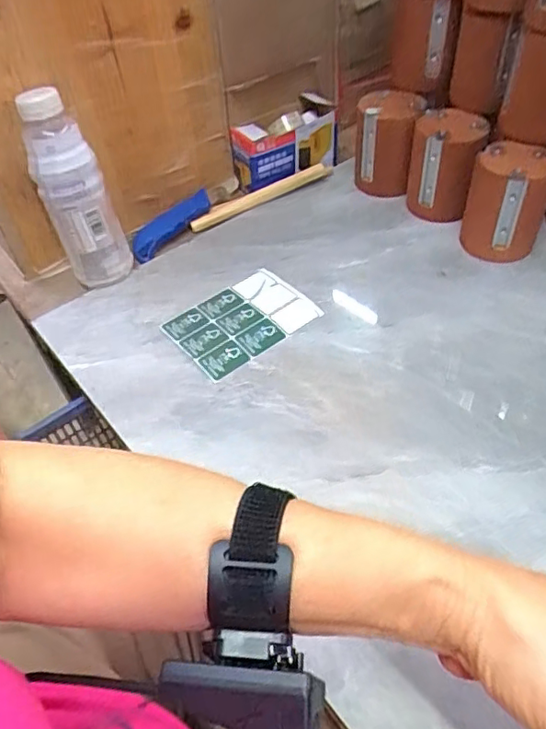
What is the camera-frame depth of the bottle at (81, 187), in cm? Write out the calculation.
Edge pixels: (28, 89), (115, 283)
Physical size across the line of sight ~ 22.2 cm
Apparent size = sqrt((115 - 28)**2 + (283 - 89)**2) = 213 px
Focal length ~ 570 px
Depth = focal length * physical size / apparent size = 570 * 22.2 / 213 = 59.4 cm
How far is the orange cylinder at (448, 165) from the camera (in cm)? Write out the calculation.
Edge pixels: (457, 108), (431, 221)
Physical size across the line of sight ~ 13.4 cm
Apparent size = sqrt((457 - 431)**2 + (221 - 108)**2) = 116 px
Depth = focal length * physical size / apparent size = 570 * 13.4 / 116 = 65.8 cm
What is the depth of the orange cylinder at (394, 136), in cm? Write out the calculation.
Edge pixels: (396, 90), (370, 195)
Physical size across the line of sight ~ 13.5 cm
Apparent size = sqrt((396 - 370)**2 + (195 - 90)**2) = 108 px
Depth = focal length * physical size / apparent size = 570 * 13.5 / 108 = 71.2 cm
